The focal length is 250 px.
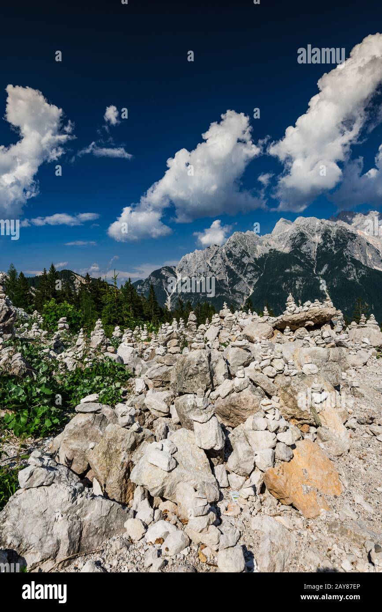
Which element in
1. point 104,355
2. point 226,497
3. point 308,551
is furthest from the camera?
point 104,355

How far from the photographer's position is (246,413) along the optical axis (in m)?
10.0

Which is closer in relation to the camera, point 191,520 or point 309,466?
point 191,520

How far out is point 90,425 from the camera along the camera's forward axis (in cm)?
856

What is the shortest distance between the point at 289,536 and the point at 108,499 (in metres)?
5.10

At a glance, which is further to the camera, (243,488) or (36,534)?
(243,488)

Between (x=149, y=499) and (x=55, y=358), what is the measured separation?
37.9 feet

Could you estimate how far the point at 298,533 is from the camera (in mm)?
7160

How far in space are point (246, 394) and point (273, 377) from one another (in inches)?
88.2

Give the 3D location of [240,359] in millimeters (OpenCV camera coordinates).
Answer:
(2647, 2822, 13352)

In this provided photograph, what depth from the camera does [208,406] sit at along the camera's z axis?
897cm

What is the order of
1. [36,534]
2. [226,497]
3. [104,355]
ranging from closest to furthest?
[36,534]
[226,497]
[104,355]

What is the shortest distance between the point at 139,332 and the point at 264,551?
77.3ft

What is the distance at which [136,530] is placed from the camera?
6.32m

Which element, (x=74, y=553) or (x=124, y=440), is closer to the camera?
(x=74, y=553)

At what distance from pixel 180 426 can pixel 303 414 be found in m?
5.21

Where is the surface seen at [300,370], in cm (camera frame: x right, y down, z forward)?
(540, 317, 1241)

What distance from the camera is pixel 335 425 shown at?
1075 centimetres

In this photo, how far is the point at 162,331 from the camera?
922 inches

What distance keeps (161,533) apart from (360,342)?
23217 mm

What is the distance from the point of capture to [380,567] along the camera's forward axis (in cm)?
628

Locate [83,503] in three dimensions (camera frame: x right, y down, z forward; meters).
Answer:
(-2.67, 4.91, 6.25)

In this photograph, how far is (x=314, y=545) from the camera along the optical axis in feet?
22.4
